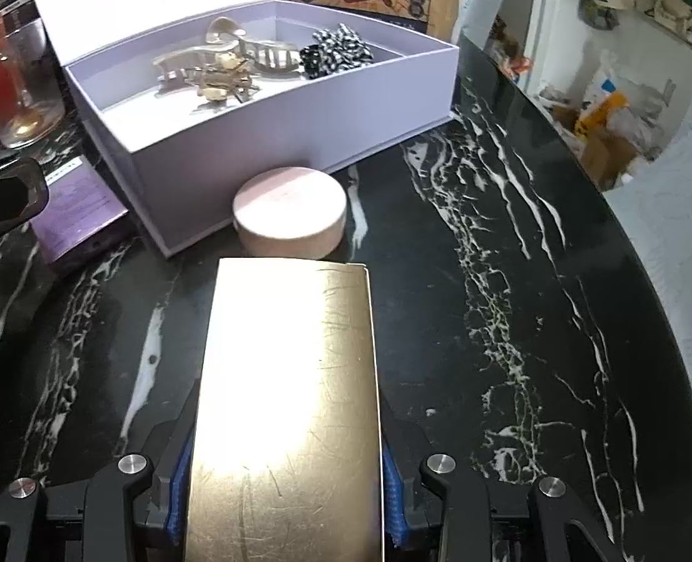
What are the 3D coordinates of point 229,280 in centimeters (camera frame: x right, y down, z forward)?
(-3.2, 0.0, 10.4)

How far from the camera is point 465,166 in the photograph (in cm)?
22.7

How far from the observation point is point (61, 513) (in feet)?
0.18

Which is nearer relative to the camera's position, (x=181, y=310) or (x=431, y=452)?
(x=431, y=452)

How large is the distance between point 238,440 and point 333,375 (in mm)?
28

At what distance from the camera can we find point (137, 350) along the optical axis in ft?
0.45

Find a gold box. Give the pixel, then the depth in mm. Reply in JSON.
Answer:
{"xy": [286, 443], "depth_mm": 83}

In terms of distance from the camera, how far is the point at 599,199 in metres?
0.22

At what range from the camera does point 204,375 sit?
0.09m

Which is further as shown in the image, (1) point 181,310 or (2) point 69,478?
(1) point 181,310

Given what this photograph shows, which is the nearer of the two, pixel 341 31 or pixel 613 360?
pixel 613 360

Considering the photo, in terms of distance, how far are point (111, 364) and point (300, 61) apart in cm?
27.8

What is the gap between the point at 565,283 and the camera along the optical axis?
17.3cm

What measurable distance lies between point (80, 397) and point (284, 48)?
0.947 ft

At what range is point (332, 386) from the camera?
0.301 ft

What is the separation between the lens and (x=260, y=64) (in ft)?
0.95

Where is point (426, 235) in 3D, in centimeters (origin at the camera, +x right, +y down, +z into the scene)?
(4.0, -2.2, 18.6)

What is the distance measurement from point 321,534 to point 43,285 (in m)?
0.18
